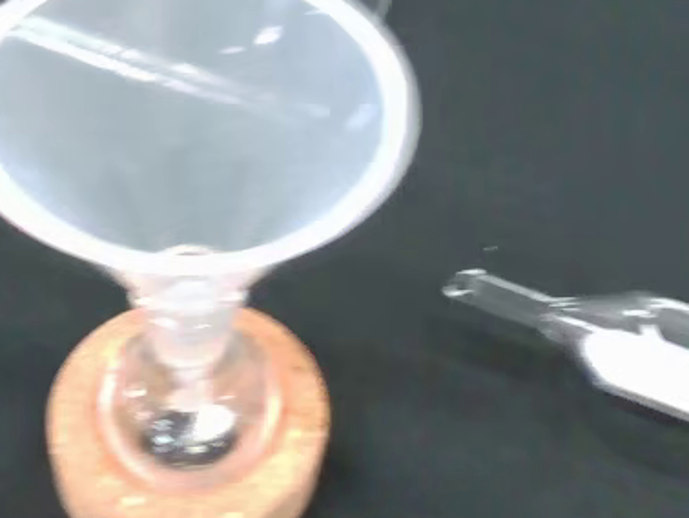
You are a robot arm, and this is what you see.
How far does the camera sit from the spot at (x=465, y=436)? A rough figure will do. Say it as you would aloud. Thirty-six centimetres
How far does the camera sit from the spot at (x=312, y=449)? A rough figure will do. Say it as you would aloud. Thirty-two centimetres
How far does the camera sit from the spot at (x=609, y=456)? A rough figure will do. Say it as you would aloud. Thirty-six centimetres
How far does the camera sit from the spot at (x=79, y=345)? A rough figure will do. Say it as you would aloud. Thirty-six centimetres
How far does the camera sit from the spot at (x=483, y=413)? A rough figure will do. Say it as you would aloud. Thirty-seven centimetres
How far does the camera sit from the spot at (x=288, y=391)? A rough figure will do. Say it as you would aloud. Thirty-three centimetres
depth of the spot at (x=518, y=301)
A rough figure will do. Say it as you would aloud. Thirty-eight centimetres
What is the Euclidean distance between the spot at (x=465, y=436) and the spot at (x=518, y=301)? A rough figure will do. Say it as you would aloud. Five centimetres
